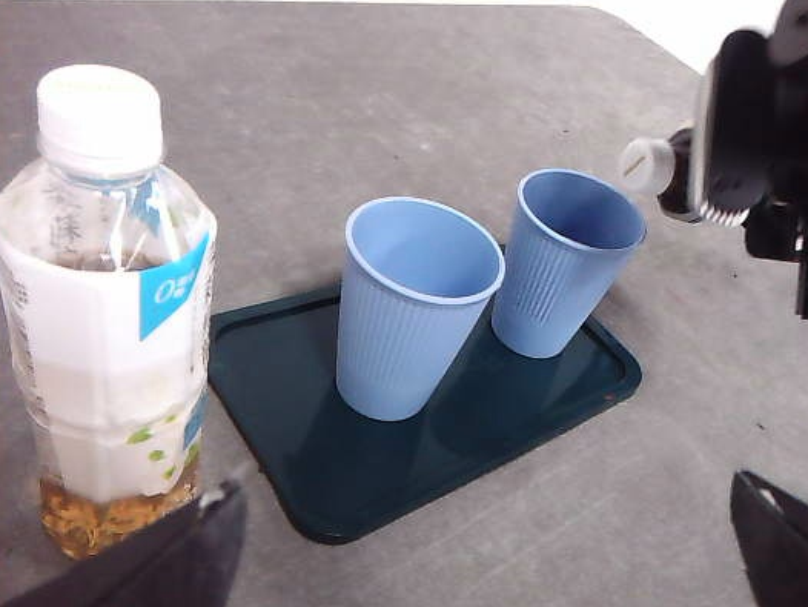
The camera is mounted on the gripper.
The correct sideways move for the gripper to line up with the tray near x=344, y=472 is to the left.
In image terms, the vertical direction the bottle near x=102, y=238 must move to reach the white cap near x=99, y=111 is up.
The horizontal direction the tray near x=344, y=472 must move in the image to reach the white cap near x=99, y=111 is left.
